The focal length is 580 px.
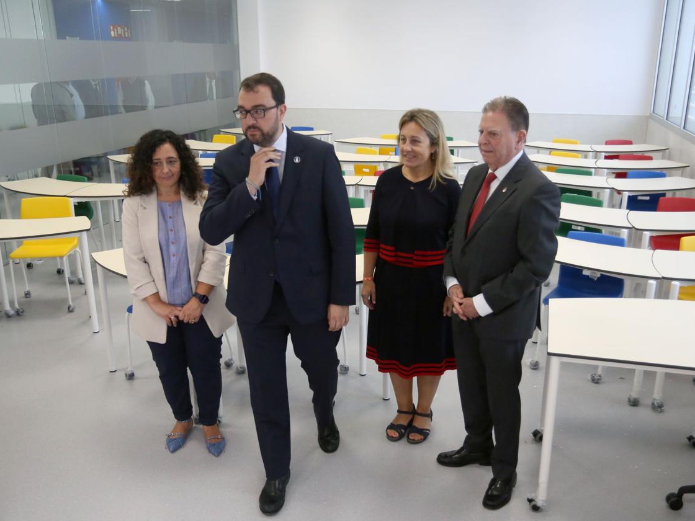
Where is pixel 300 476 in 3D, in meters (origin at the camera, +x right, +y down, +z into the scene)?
(-0.23, 1.06, 2.88)

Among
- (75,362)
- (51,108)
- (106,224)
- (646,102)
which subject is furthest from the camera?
(646,102)

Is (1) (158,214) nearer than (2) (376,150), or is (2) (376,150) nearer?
(1) (158,214)

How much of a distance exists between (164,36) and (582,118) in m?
6.93

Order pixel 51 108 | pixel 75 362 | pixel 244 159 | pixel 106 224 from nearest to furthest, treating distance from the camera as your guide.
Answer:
pixel 244 159 < pixel 75 362 < pixel 51 108 < pixel 106 224

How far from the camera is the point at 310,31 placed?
1092 centimetres

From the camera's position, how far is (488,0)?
9.96 meters

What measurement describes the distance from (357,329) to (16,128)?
394cm

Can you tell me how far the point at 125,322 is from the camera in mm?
4734

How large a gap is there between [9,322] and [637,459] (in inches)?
183

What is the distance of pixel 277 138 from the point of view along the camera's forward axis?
7.39ft

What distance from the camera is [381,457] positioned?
9.90ft

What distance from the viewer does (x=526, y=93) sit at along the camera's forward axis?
10234mm

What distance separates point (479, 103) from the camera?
10.4m

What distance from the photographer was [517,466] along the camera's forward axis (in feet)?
9.60

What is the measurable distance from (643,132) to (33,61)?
9133 millimetres

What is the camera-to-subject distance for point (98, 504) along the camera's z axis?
8.90 ft

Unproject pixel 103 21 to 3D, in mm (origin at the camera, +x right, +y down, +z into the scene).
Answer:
(-2889, -2839, 6963)

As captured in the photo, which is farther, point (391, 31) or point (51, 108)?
point (391, 31)

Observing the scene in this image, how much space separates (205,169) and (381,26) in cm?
574

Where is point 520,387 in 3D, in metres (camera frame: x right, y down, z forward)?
(1.10, 0.81, 3.70)

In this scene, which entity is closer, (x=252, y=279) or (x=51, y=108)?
(x=252, y=279)

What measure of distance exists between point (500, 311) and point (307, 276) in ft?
2.64
